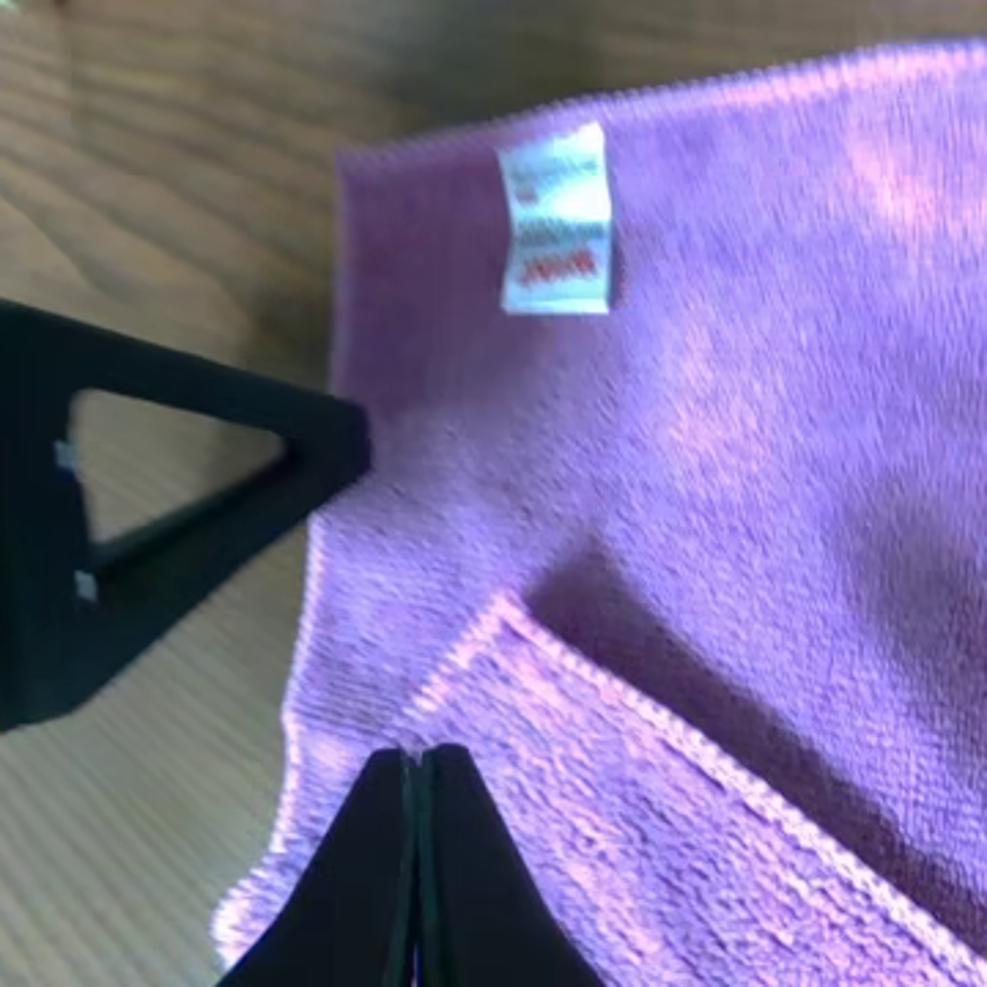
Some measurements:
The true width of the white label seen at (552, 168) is 2.0 cm.
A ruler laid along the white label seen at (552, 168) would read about 3.7 cm.
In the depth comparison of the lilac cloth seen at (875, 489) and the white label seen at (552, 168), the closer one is the lilac cloth.
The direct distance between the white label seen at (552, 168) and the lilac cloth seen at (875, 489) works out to 8.9 cm.
